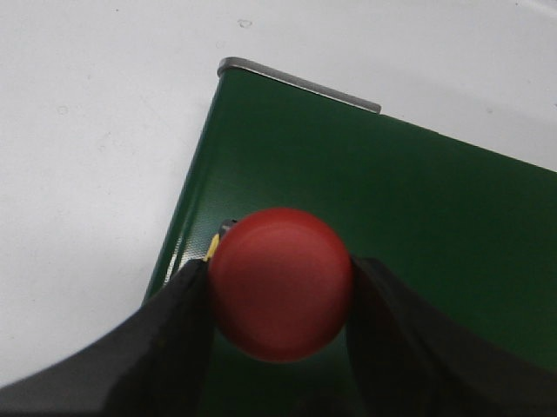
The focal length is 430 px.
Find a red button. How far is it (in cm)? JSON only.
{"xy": [280, 294], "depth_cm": 10.9}
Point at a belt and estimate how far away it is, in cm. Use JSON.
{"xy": [418, 218], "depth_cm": 20.1}
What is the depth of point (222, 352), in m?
0.174
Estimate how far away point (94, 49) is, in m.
0.266
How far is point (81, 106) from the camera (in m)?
0.257
